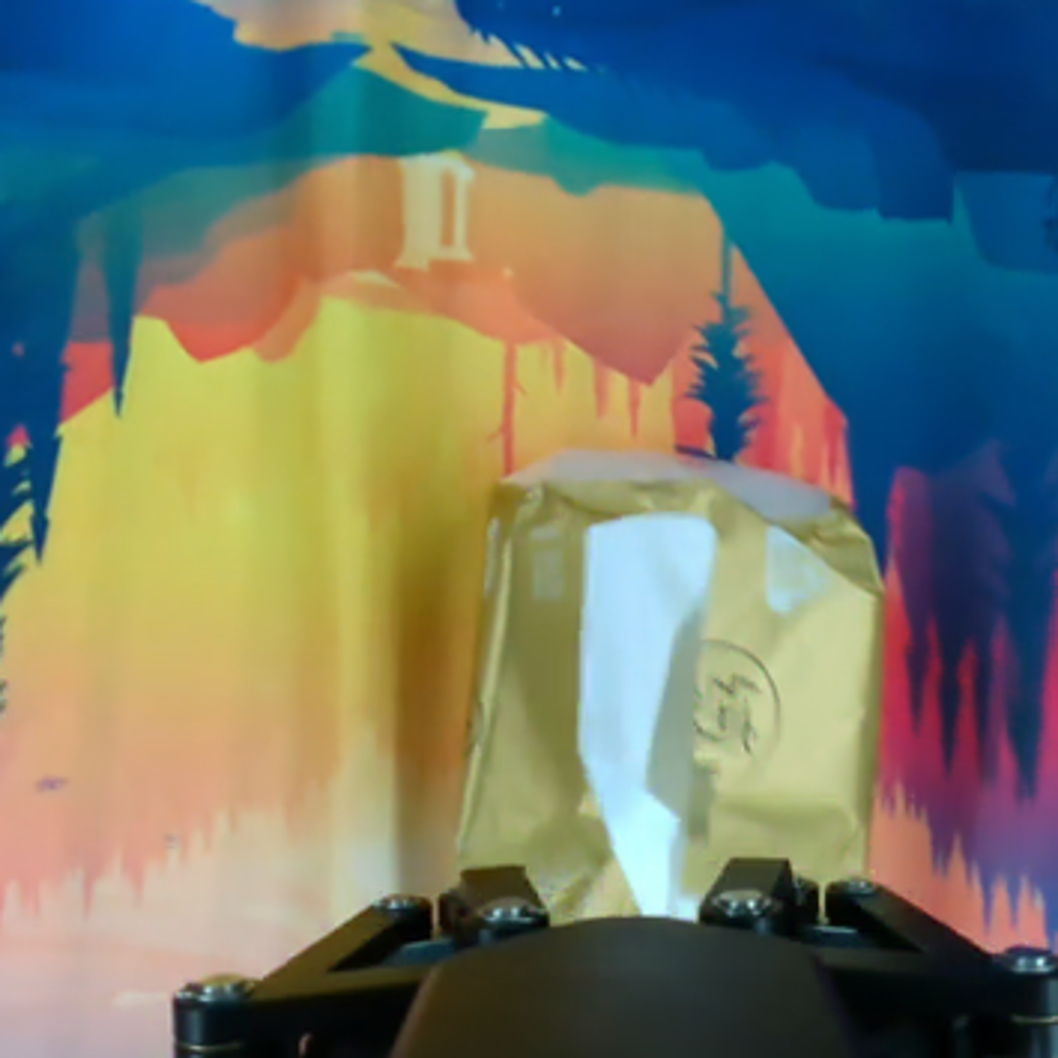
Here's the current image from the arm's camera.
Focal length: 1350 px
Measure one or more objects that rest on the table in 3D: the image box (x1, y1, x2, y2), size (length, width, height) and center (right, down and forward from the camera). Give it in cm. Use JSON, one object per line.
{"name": "gold paper bag", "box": [457, 451, 882, 921], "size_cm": [11.1, 9.7, 5.5], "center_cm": [3.5, 3.8, 33.6]}

